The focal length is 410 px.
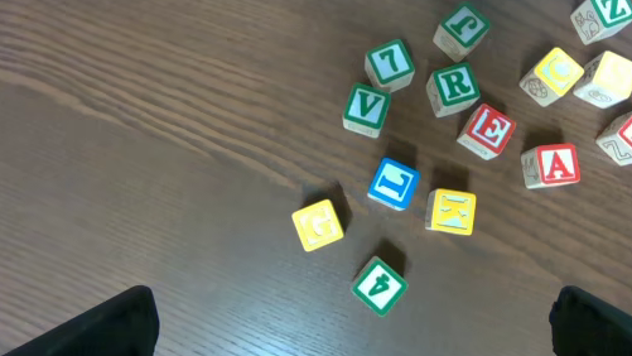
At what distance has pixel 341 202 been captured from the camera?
33.0cm

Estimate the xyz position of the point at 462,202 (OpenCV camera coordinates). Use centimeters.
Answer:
(10.7, 1.8, 29.1)

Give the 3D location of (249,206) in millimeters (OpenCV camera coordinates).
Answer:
(-53, 23, 336)

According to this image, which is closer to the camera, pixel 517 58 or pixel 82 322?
pixel 82 322

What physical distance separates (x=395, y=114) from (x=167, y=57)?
0.201 metres

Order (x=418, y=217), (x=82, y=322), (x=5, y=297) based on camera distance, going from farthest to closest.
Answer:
1. (x=5, y=297)
2. (x=418, y=217)
3. (x=82, y=322)

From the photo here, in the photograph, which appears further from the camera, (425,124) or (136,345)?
(425,124)

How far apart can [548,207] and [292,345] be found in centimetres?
22.9

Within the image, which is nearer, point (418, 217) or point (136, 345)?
point (136, 345)

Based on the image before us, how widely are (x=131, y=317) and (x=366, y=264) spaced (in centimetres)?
24.8

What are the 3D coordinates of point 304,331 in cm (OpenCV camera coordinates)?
(-0.8, 11.8, 32.0)

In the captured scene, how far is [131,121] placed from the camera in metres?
0.355

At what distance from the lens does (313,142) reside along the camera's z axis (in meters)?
0.338

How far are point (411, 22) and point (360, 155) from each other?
0.412 ft

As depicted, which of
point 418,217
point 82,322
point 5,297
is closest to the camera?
point 82,322

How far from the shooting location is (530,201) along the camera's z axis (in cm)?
31.6

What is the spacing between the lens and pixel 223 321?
32.7 cm

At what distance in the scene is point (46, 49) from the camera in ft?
1.214

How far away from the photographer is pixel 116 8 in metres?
0.369

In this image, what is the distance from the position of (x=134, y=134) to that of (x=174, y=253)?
105 mm

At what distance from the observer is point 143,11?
0.367 m

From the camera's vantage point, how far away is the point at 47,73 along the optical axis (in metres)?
0.367

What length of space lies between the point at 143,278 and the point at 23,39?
235 millimetres
